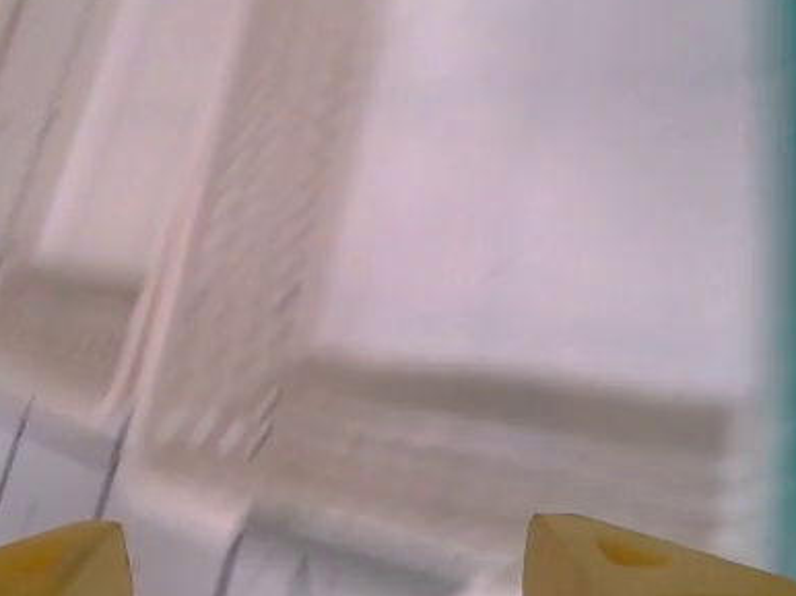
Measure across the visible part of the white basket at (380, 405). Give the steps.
Actual span ≈ 19.7 cm
Edge pixels: (213, 153), (769, 165)
Span in the image = √((769 - 213)² + (165 - 153)²) = 556 px
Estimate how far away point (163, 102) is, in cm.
50.1
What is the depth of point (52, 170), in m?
0.55
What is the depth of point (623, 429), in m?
0.27
